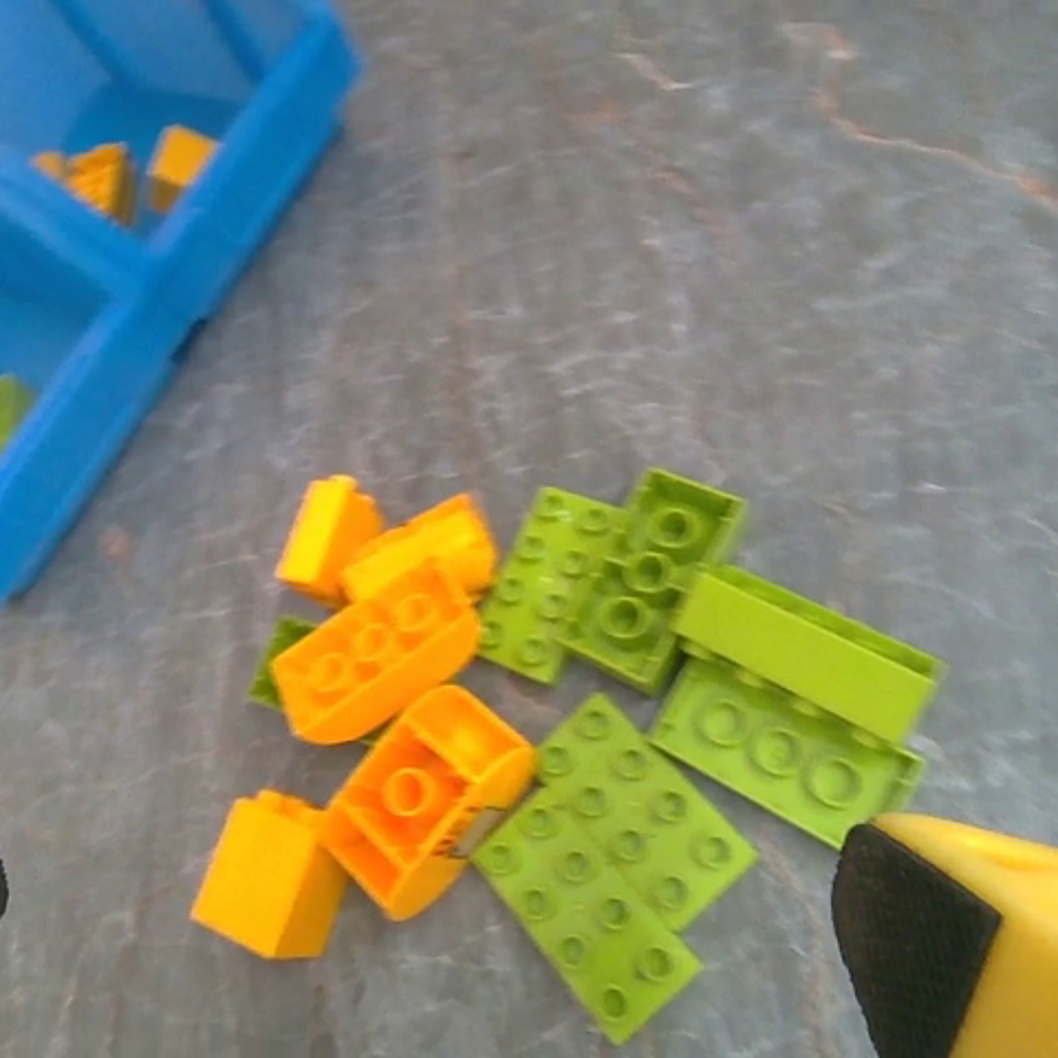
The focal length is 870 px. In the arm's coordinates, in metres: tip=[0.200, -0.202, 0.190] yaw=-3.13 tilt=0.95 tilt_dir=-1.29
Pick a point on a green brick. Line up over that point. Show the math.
Green brick: pixel (655, 827)
Spot straight below the gripper: (649, 910)
Error right in the picture ≈ 0.004 m
Error up in the picture ≈ 0.021 m
Picture right, in the arm's axes = (cos(yaw), sin(yaw)) = (cos(-3.13), sin(-3.13)) = (-1.000, -0.012)
Picture up, in the arm's axes = (-sin(yaw), cos(yaw)) = (0.012, -1.000)
Move = error right × picture right + error up × picture up = 0.004 × (-1.000, -0.012) + 0.021 × (0.012, -1.000) = (-0.004, -0.021) m
New position = tip + move = (0.200, -0.202) + (-0.004, -0.021) = (0.196, -0.223) m
Length of the move = √((-0.004)² + (-0.021)²) = 0.021 m
Lined up before moving (within 0.02 m)? 0.021 ≥ 0.02, so no
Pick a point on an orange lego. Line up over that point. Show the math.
Orange lego: pixel (446, 765)
Spot straight below the gripper: (649, 910)
Error right in the picture ≈ -0.050 m
Error up in the picture ≈ 0.038 m
Picture right, in the arm's axes = (cos(yaw), sin(yaw)) = (cos(-3.13), sin(-3.13)) = (-1.000, -0.012)
Picture up, in the arm's axes = (-sin(yaw), cos(yaw)) = (0.012, -1.000)
Move = error right × picture right + error up × picture up = -0.050 × (-1.000, -0.012) + 0.038 × (0.012, -1.000) = (0.050, -0.037) m
New position = tip + move = (0.200, -0.202) + (0.050, -0.037) = (0.250, -0.239) m
Length of the move = √(0.050² + (-0.037)²) = 0.062 m
Lined up before moving (within 0.02 m)? 0.062 ≥ 0.02, so no
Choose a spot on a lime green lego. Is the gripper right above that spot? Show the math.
Lime green lego: pixel (843, 666)
Spot straight below the gripper: (649, 910)
Error right in the picture ≈ 0.059 m
Error up in the picture ≈ 0.055 m
Picture right, in the arm's axes = (cos(yaw), sin(yaw)) = (cos(-3.13), sin(-3.13)) = (-1.000, -0.012)
Picture up, in the arm's axes = (-sin(yaw), cos(yaw)) = (0.012, -1.000)
Move = error right × picture right + error up × picture up = 0.059 × (-1.000, -0.012) + 0.055 × (0.012, -1.000) = (-0.058, -0.056) m
New position = tip + move = (0.200, -0.202) + (-0.058, -0.056) = (0.142, -0.258) m
Length of the move = √((-0.058)² + (-0.056)²) = 0.081 m
Lined up (within 0.02 m)? 0.081 ≥ 0.02, so no
